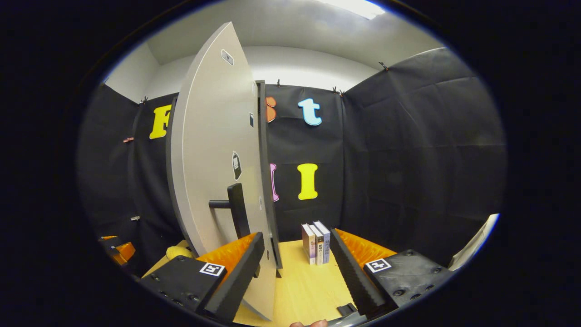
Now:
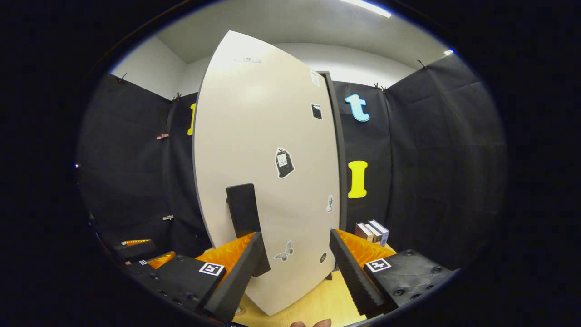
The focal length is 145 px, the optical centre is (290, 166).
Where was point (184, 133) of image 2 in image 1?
[146, 137]
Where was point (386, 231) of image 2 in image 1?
[327, 232]
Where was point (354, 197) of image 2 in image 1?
[304, 198]
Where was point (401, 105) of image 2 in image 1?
[355, 108]
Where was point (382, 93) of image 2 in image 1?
[339, 96]
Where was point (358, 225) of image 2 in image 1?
[303, 226]
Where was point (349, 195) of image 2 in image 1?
[299, 197]
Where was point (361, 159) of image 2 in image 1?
[311, 161]
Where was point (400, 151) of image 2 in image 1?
[352, 154]
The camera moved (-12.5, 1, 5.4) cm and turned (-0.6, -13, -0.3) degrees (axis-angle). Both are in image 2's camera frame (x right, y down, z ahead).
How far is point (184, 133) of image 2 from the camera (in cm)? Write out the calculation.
In image 1: (146, 137)
Lens distortion: too large to triangulate
Depth: about 82.1 cm
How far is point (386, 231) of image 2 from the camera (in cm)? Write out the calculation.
In image 1: (327, 232)
Lens distortion: too large to triangulate
Depth: about 47.0 cm
